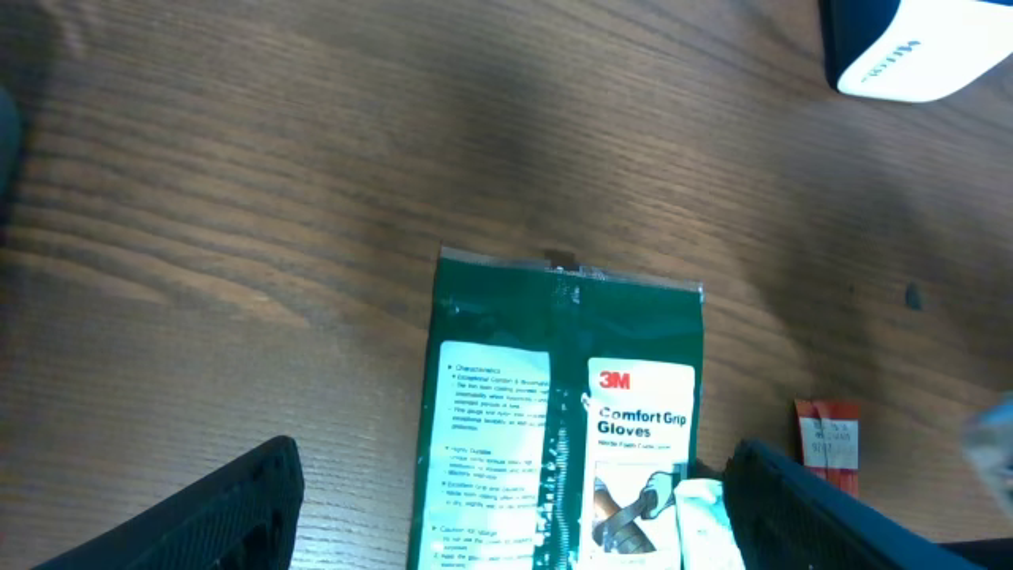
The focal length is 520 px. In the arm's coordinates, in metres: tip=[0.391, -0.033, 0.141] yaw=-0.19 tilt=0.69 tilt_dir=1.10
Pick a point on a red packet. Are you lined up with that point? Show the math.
Red packet: at (828, 418)
Going straight down, the gripper lands at: (436, 424)
Offset right in the picture ≈ 0.207 m
Offset up in the picture ≈ 0.002 m
Picture right, in the arm's axes = (cos(yaw), sin(yaw)) = (cos(-0.19), sin(-0.19)) = (0.982, -0.189)
Picture up, in the arm's axes = (-sin(yaw), cos(yaw)) = (0.189, 0.982)
Move = offset right × picture right + offset up × picture up = 0.207 × (0.982, -0.189) + 0.002 × (0.189, 0.982) = (0.204, -0.037) m
Goal = tip + move = (0.391, -0.033) + (0.204, -0.037) = (0.595, -0.070) m
Distance to move = √(0.204² + (-0.037)²) = 0.207 m
Lined up (within 0.02 m)? 0.207 ≥ 0.02, so no
